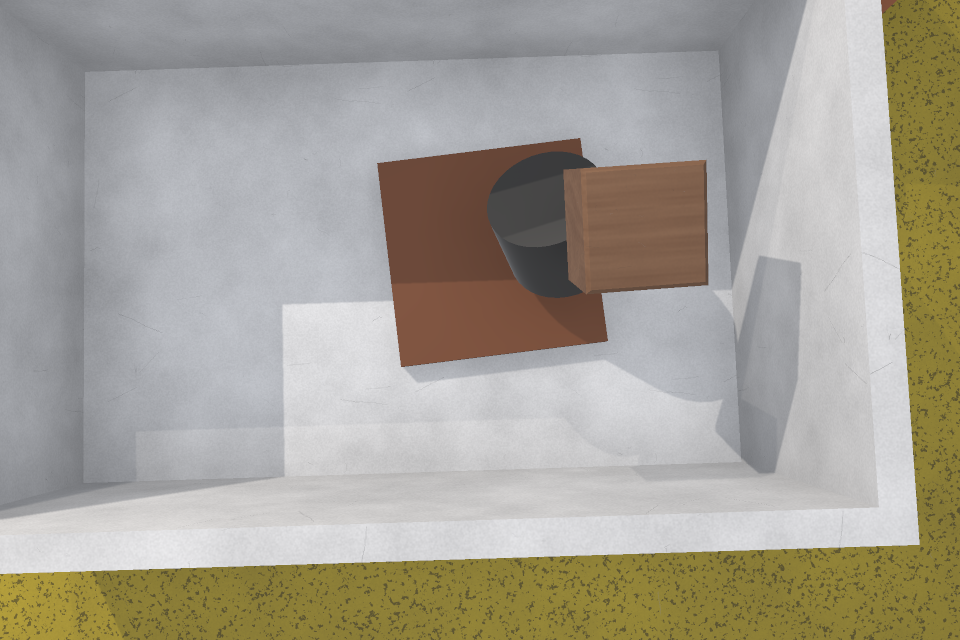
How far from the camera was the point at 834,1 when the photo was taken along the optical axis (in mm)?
235

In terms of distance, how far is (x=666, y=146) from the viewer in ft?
1.131

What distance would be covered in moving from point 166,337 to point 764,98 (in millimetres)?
261

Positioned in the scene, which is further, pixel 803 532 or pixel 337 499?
pixel 337 499

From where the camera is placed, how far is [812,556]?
335 millimetres

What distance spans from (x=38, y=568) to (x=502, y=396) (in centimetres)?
18.1

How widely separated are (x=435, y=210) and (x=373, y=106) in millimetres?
56

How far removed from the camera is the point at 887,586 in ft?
1.095

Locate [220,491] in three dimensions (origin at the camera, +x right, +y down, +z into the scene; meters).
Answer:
(-0.097, 0.064, 0.295)

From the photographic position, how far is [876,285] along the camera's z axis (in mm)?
223

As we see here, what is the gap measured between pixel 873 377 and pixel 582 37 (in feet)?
0.607

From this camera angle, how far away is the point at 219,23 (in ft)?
1.005

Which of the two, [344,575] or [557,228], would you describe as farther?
[344,575]

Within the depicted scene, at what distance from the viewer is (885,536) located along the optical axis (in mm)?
218

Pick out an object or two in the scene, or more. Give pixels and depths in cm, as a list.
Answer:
- tile (468, 264): 33.4 cm

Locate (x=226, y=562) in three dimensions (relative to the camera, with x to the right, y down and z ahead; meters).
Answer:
(-0.070, 0.067, 0.218)

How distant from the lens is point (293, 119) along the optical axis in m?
0.347

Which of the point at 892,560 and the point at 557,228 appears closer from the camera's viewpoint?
the point at 557,228
